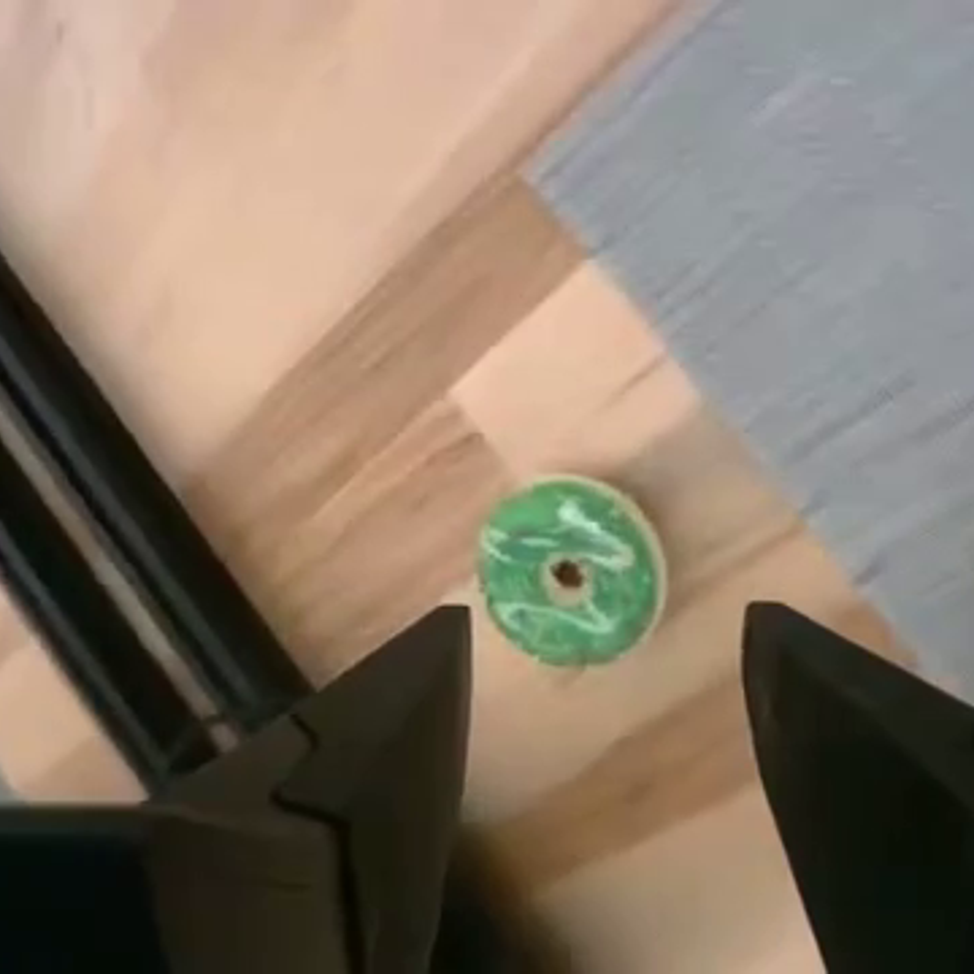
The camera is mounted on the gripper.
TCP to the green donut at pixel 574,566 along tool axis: 0.115 metres
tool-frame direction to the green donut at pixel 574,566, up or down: down
